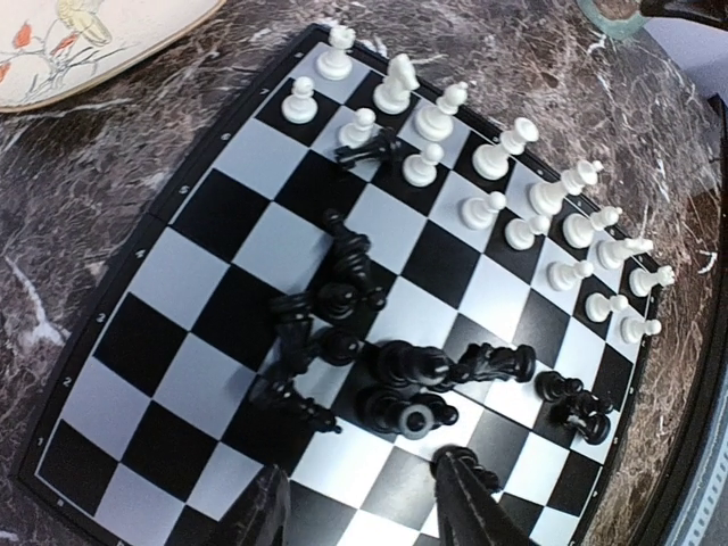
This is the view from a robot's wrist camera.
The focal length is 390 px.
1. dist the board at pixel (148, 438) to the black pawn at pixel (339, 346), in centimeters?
8.6 centimeters.
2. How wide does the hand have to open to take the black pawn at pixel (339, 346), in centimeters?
1.6 centimeters.
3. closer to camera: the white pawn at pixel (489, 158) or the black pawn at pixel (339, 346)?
The black pawn.
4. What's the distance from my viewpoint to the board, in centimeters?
13.1 centimeters.
